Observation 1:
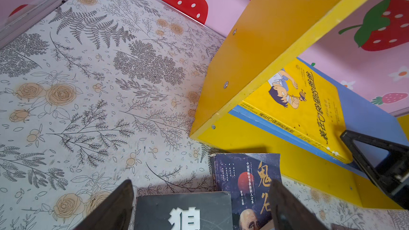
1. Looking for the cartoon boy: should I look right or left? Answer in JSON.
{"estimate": "right"}
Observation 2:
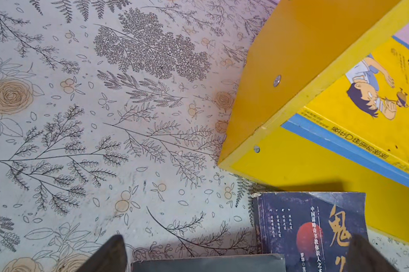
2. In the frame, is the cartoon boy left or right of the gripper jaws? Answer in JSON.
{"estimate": "right"}
